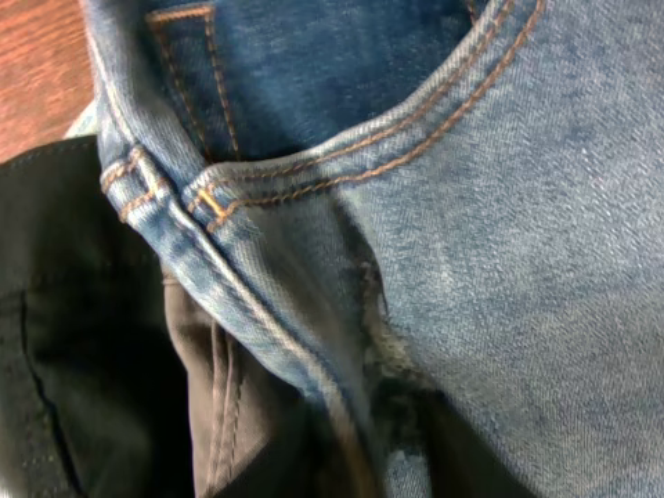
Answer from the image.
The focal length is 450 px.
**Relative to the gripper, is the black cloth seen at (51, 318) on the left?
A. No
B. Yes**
B

